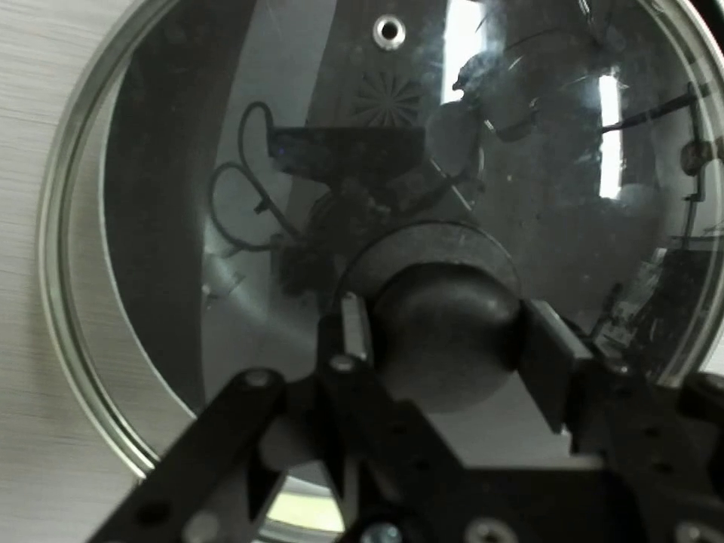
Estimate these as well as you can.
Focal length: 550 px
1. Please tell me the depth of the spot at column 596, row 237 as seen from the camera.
209 millimetres
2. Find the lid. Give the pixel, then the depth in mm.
column 157, row 195, 191 millimetres
